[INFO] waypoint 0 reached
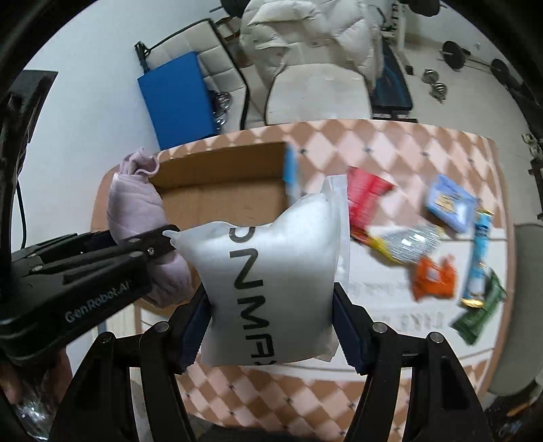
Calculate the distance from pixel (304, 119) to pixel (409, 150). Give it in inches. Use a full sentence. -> Pixel (304, 119) and pixel (409, 150) are 20.0 inches apart.
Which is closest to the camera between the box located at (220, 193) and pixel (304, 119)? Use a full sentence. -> In this photo, of the box located at (220, 193) and pixel (304, 119), the one closer to the camera is the box located at (220, 193).
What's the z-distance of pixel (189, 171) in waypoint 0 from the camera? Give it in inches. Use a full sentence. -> Relative to the camera, pixel (189, 171) in waypoint 0 sits at a depth of 14.1 inches.
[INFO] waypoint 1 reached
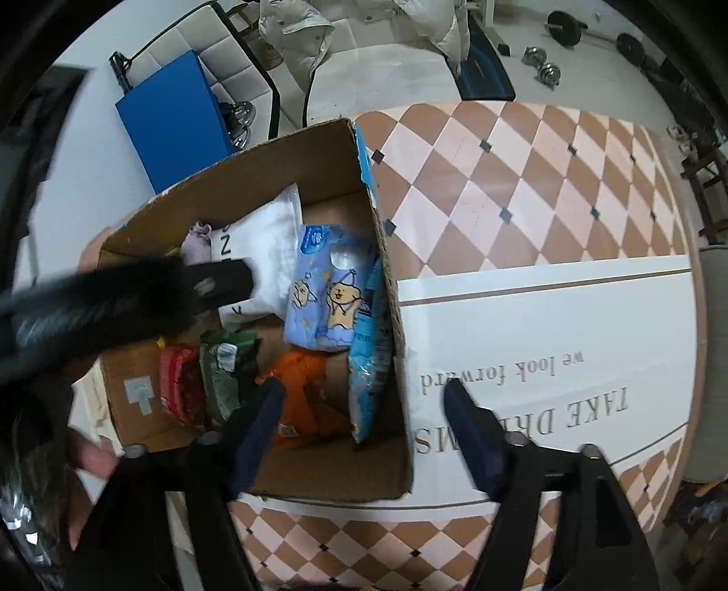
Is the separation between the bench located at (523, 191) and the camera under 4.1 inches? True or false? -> False.
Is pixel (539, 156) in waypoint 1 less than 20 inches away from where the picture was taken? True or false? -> True.
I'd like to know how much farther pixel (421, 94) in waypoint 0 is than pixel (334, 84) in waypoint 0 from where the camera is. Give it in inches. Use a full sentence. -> Compared with pixel (334, 84) in waypoint 0, pixel (421, 94) in waypoint 0 is farther from the lens by 9.8 inches.
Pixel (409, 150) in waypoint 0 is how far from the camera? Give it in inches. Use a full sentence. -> The distance between the lens and pixel (409, 150) in waypoint 0 is 12.0 inches.
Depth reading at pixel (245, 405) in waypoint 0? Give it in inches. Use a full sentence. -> The depth of pixel (245, 405) in waypoint 0 is 12.7 inches.
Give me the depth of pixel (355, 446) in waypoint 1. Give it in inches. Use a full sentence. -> The camera is separated from pixel (355, 446) in waypoint 1 by 9.0 inches.
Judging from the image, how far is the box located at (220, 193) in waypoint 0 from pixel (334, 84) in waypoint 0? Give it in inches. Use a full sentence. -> The estimated distance from pixel (334, 84) in waypoint 0 to the box located at (220, 193) in waypoint 0 is 28.3 inches.
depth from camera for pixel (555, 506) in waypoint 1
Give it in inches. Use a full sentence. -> In camera coordinates, pixel (555, 506) in waypoint 1 has a depth of 8.5 inches.
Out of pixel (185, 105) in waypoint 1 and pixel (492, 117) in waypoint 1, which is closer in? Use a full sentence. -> Weighing pixel (185, 105) in waypoint 1 against pixel (492, 117) in waypoint 1 for camera distance, the nearer is pixel (492, 117) in waypoint 1.
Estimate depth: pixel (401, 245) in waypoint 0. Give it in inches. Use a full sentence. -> Seen from the camera, pixel (401, 245) in waypoint 0 lies at a depth of 10.5 inches.
